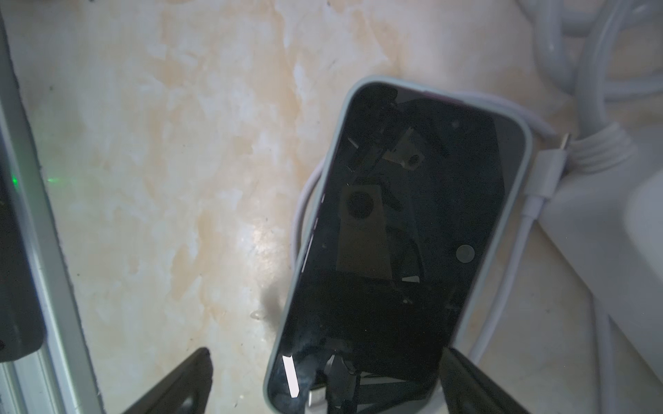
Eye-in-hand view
Aligning with the phone at [401, 233]. Lateral correction? Vertical correction (mm)? Roughly is fine.
Right: 30 mm and up: 38 mm
Please estimate how far the phone at [401, 233] lies ahead of the gripper tips along its pointing axis. Answer in mm. Roughly is fine.
Approximately 23 mm
